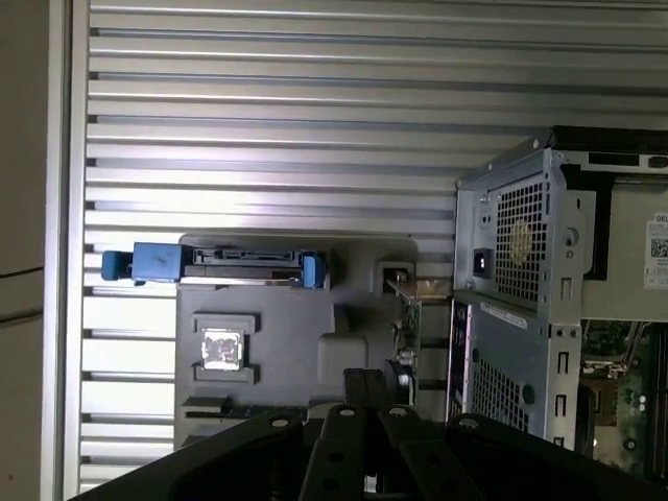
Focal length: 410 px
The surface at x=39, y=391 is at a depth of 119.0 centimeters.
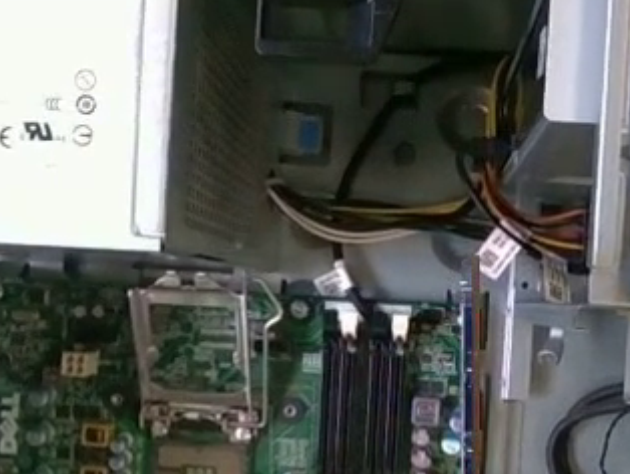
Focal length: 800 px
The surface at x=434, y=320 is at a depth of 33.2 centimeters.
